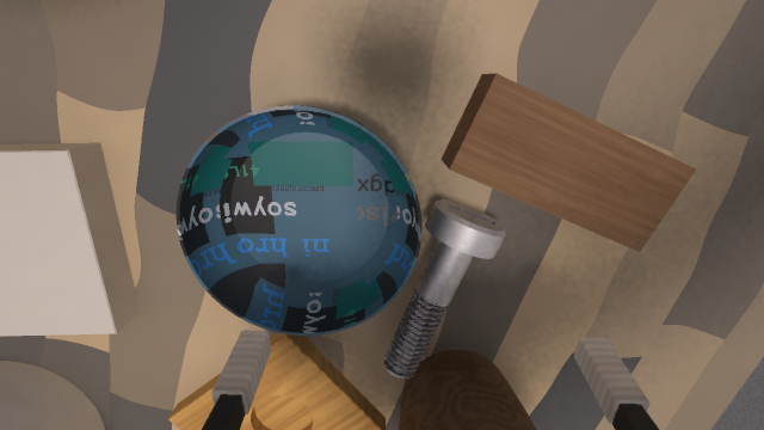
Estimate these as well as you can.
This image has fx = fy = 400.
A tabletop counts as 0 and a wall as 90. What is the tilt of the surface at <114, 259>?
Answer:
Approx. 90 deg.
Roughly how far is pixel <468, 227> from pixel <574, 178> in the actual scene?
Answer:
Approx. 4 cm.
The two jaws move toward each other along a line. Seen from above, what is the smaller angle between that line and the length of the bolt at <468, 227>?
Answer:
Approx. 69 deg.
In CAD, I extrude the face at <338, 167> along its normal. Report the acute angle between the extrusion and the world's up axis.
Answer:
Approx. 0 deg.
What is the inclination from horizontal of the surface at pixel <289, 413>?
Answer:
Approx. 0 deg.
